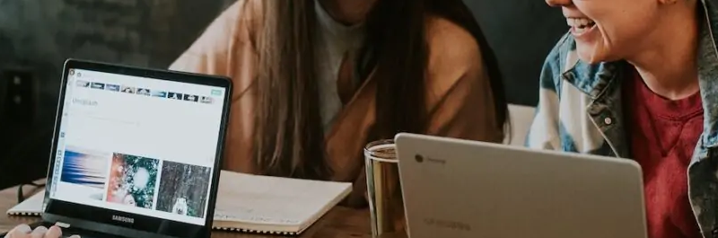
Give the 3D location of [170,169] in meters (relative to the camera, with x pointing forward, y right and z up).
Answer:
(1.76, -0.26, -0.07)

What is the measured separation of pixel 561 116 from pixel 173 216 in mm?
644

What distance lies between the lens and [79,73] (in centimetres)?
183

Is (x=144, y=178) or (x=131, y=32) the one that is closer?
(x=144, y=178)

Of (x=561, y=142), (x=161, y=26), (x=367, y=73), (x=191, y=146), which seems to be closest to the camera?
(x=191, y=146)

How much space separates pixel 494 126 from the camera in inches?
96.9

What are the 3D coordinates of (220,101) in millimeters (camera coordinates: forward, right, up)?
(1743, -185, 24)

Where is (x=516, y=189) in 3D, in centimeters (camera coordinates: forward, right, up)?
(139, 16, -7)

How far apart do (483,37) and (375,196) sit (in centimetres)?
83

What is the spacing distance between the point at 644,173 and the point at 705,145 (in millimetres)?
165

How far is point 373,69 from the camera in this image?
2407mm

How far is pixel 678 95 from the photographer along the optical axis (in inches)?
74.5

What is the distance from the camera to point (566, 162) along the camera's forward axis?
1339 mm

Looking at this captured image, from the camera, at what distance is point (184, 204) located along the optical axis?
1.75 metres

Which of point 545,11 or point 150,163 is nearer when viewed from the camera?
point 150,163

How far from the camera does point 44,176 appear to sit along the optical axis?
11.6ft

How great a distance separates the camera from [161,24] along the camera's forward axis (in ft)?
10.3

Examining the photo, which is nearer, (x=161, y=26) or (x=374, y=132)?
(x=374, y=132)

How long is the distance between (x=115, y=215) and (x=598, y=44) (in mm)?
713

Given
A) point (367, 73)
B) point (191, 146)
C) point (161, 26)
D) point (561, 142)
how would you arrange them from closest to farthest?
point (191, 146) < point (561, 142) < point (367, 73) < point (161, 26)

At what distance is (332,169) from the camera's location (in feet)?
7.90

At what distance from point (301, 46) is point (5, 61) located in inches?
52.9

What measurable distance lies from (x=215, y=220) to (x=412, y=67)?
65 cm
